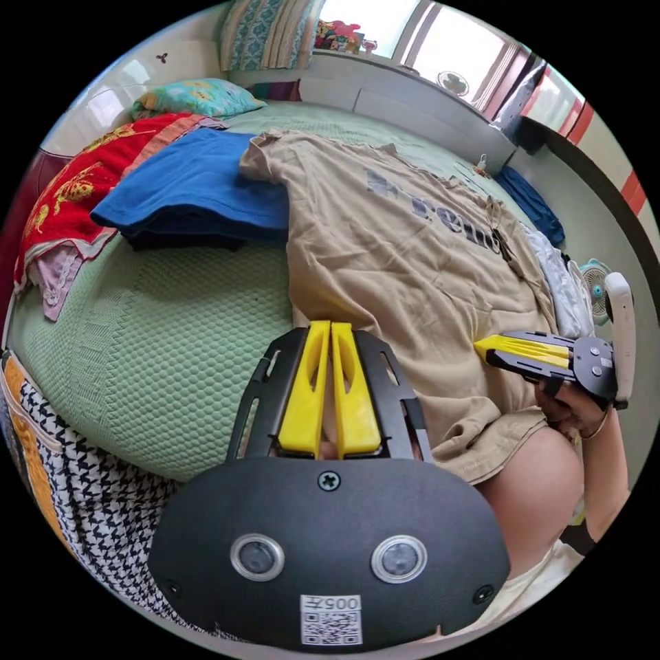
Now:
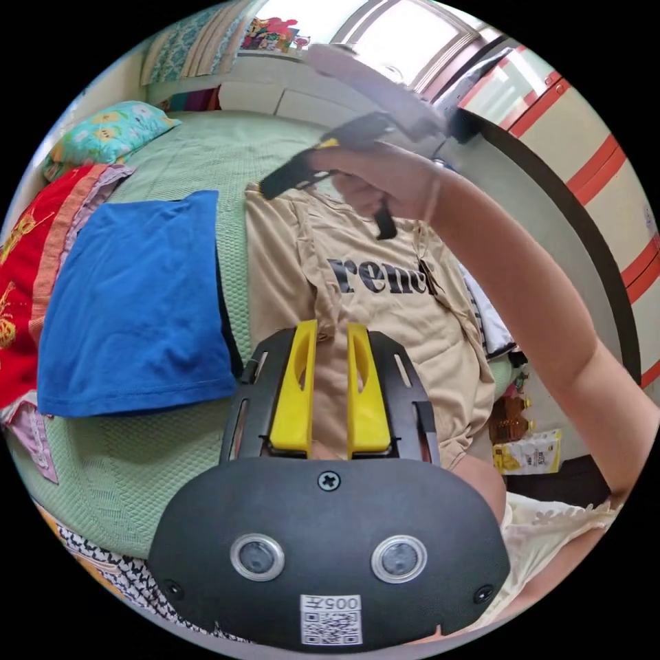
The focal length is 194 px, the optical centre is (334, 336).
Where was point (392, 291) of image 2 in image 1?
[468, 238]
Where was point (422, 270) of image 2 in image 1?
[495, 237]
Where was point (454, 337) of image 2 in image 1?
[528, 305]
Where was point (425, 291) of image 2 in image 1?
[499, 254]
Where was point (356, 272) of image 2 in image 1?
[434, 211]
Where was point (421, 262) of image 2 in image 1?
[494, 230]
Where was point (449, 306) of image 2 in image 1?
[523, 275]
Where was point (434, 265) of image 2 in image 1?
[506, 237]
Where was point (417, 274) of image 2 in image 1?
[491, 238]
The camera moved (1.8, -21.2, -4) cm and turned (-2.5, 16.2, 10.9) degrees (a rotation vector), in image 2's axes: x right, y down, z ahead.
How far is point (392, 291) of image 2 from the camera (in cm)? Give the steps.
Same point in image 1: (468, 238)
Lens distortion: too large to triangulate
Depth by eye ≈ 51.5 cm
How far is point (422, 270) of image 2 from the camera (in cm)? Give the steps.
Same point in image 1: (495, 237)
Lens distortion: too large to triangulate
Depth by eye ≈ 61.0 cm
